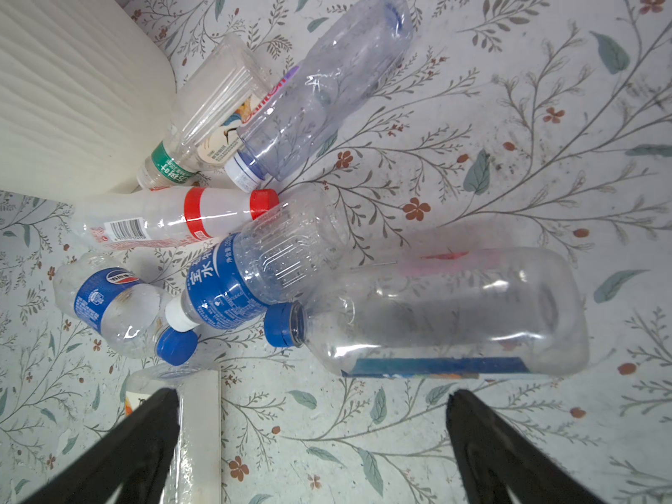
1. Left of the end effector or right of it, where's the white label located at (126, 229)? Tell me briefly.
Left for the white label located at (126, 229).
2. how far till the fingertips are even with the blue cap located at (176, 347)
Give it in inches. No need to be exact. Tell me briefly.
5 in from the fingertips.
3. The gripper must shift which way to line up with the blue cap located at (176, 347), left or right? Tell me briefly.
The answer is left.
4. Align with the blue-capped bottle located at (101, 295): left or right? Tell me briefly.
Confirmed: left.
